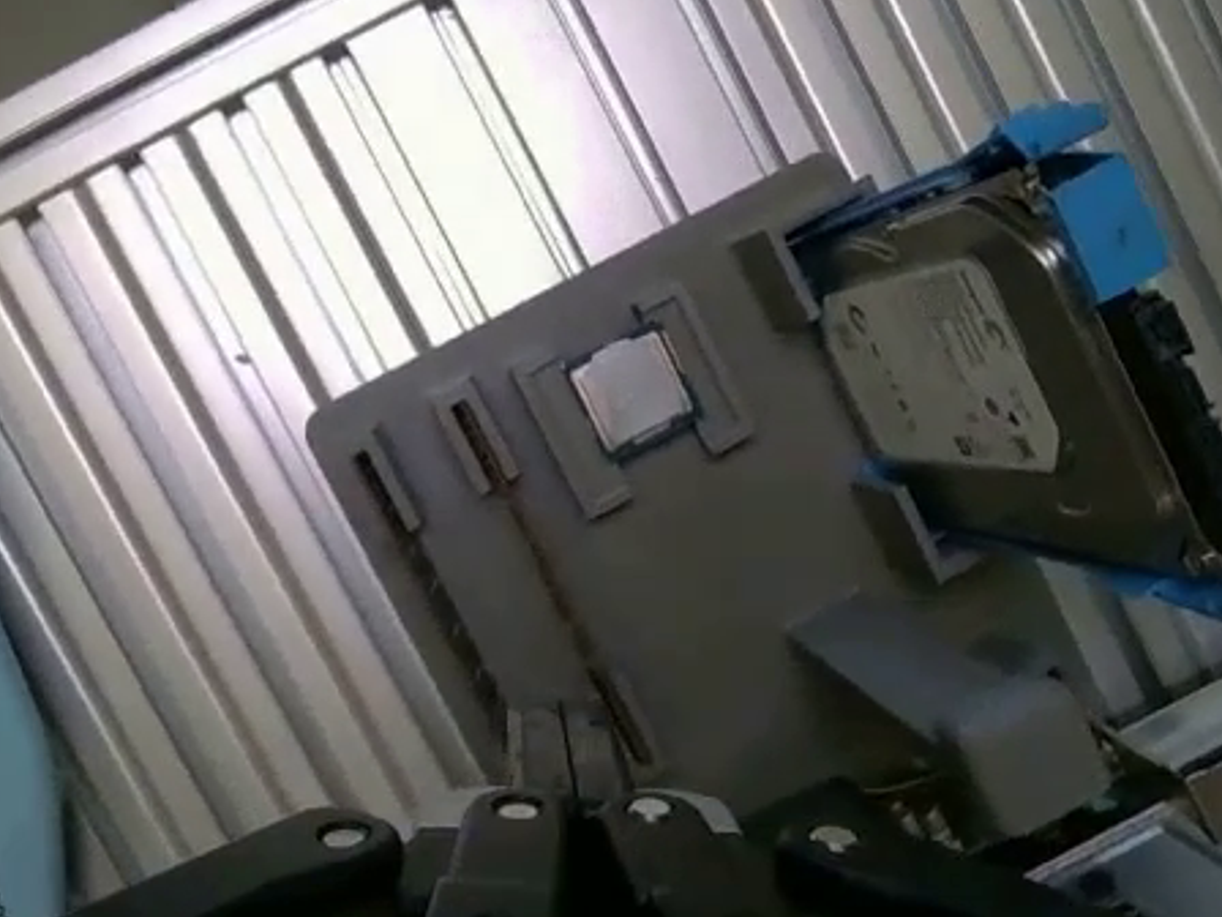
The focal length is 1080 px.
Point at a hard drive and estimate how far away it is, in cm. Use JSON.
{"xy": [983, 386], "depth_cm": 27.7}
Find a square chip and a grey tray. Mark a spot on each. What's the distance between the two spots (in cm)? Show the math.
Square chip: at (634, 397), depth: about 35.9 cm
Grey tray: at (696, 590), depth: about 37.4 cm
Gap in the image plane: about 7.1 cm
Depth gap = 37.4 - 35.9 = 1.5 cm
Total distance = sqrt(gap in the image plane^2 + depth gap^2) = sqrt(7.1^2 + 1.5^2) = 7.3 cm
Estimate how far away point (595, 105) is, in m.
0.372
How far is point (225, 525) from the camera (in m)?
0.377
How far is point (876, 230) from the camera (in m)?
0.295
